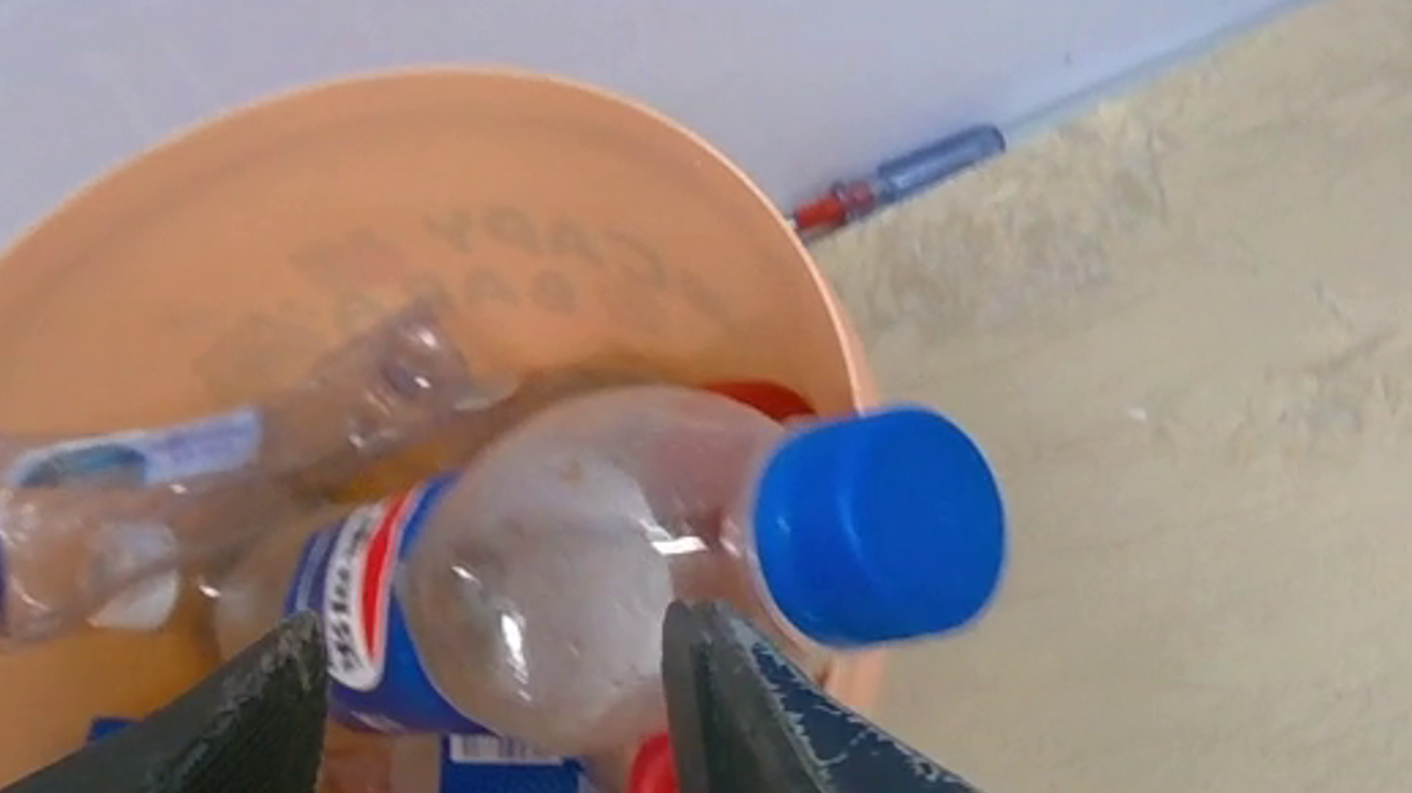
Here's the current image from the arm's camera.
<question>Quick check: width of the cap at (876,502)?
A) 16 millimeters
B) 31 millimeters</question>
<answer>B</answer>
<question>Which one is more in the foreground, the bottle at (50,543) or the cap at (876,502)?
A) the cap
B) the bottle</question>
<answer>A</answer>
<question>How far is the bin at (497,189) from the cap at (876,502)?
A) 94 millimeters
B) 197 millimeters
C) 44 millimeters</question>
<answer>B</answer>
